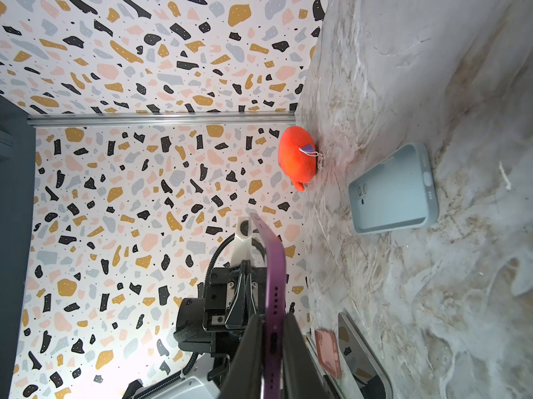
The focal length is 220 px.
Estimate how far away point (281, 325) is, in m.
0.083
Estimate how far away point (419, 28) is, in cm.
20.6
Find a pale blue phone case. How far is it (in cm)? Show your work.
Position in the image: (393, 190)
Edges: (385, 158), (398, 229)
Size in pixels = sqrt((398 - 385)^2 + (229 - 158)^2) = 72 px
Physical size ≈ 7.6 cm
Distance from the camera = focal length * physical size / size in pixels = 220 * 7.6 / 72 = 23.2 cm
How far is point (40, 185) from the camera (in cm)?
78.8
